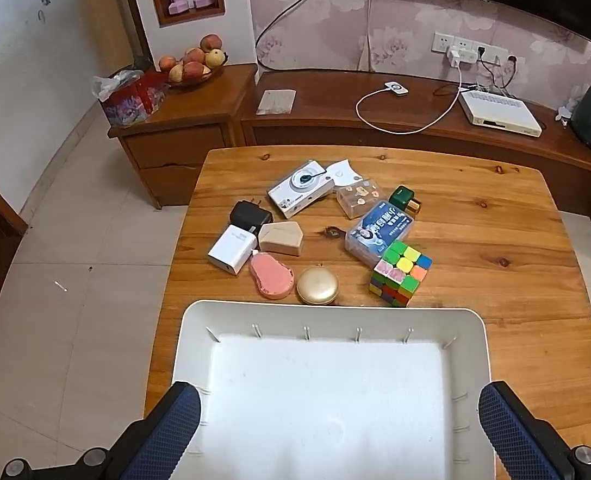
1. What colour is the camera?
The camera is silver.
2. What depth does the camera see the white charger at (231, 250) at in inches? Digits only.
17.1
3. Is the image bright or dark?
Bright and evenly lit
4. What is the true 3D distance from the spot at (405, 198) to the empty white tray at (336, 312) in inches? Digits only.
8.6
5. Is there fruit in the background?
Yes, at the upper left
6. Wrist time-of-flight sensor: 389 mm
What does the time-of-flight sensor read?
The time-of-flight sensor reads 389 mm.
7. How far apart are the multicoloured puzzle cube at (401, 273) and the white charger at (231, 250) in real space, point to point in inches? Digits only.
8.5
